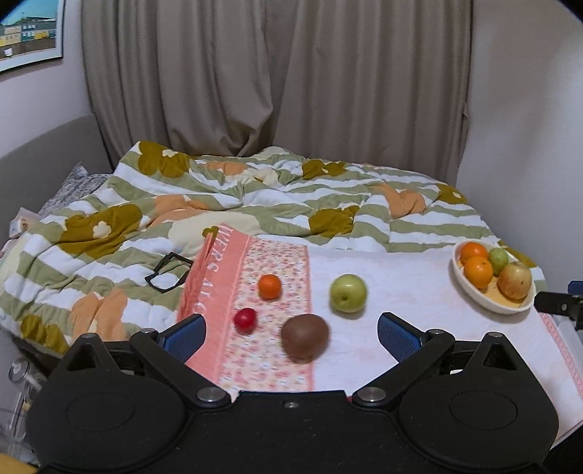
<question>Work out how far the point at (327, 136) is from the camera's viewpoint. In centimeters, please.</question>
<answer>141.8 centimeters</answer>
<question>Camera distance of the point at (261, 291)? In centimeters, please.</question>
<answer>38.7 centimeters</answer>
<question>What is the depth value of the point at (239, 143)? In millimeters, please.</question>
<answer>1371 millimeters</answer>
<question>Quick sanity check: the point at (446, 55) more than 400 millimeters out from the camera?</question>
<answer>yep</answer>
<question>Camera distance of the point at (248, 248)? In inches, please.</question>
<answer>19.7 inches</answer>
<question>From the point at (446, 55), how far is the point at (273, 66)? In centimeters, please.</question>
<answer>95.6 centimeters</answer>
